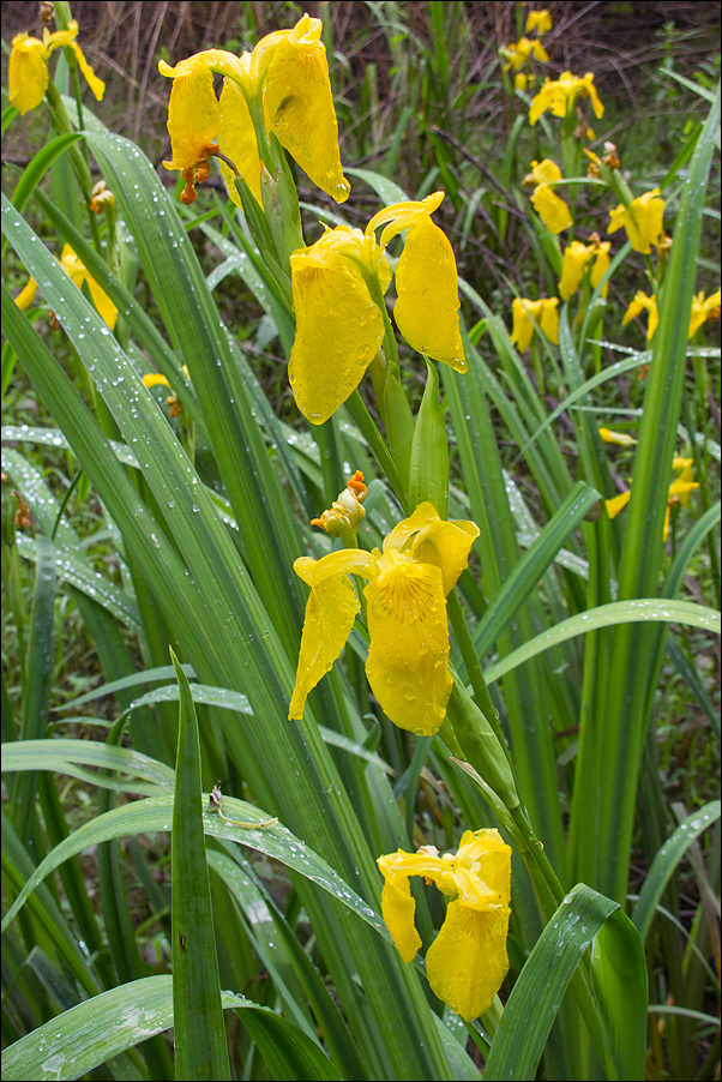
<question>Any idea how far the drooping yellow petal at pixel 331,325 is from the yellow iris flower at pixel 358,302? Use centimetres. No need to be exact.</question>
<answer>Around 1 cm, point to point.</answer>
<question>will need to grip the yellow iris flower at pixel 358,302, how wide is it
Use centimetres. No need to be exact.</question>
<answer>Around 7 cm, I'd say.</answer>
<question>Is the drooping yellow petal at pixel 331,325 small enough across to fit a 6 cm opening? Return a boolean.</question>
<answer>true</answer>
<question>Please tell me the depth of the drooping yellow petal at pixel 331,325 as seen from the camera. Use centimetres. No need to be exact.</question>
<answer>Around 37 cm.</answer>
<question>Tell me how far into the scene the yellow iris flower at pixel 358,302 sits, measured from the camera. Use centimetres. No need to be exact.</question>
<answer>Roughly 37 cm.</answer>
